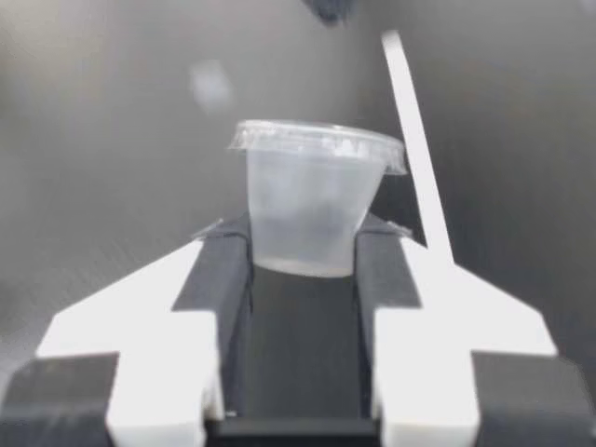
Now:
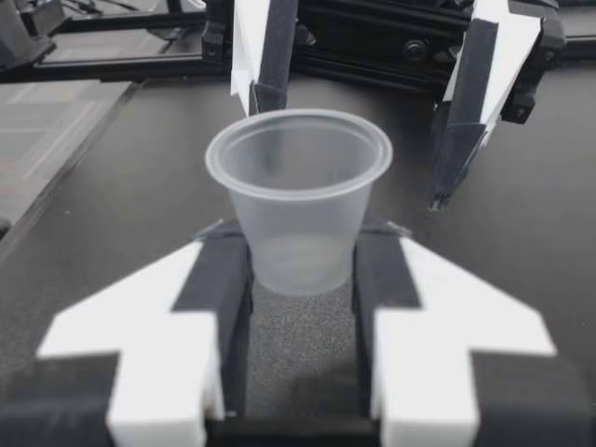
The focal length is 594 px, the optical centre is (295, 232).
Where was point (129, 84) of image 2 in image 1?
out of view
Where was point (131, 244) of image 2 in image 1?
[54, 98]
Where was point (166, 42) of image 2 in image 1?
out of view
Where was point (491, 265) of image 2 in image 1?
[442, 19]
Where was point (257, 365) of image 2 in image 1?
[206, 185]
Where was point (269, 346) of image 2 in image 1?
[215, 163]
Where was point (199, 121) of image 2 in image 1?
out of view
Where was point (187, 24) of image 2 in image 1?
out of view
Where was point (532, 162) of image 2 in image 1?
out of view
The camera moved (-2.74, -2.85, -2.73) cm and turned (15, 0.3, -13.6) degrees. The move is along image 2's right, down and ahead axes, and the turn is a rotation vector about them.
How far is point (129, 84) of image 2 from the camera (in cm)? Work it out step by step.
Same point in image 1: out of view, so can't triangulate
Depth by eye: about 68.6 cm
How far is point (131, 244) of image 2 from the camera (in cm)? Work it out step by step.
Same point in image 1: (54, 98)
Lens distortion: small
Corrected for the turn = (54, 98) rotated by (-15, -0.3, 13.6) degrees = (78, 203)
Parallax in x = 78 - 131 = -53 px
Pixels from centre = 78 - 295 = -217 px
Depth = (focal length * move right - pixels from centre * move ahead) / parallax = (594 * (-2.74) - (-217) * (-2.73)) / (-53) = (-1627.56 - 592.41) / (-53) = -2219.97 / (-53) = 41.9 cm
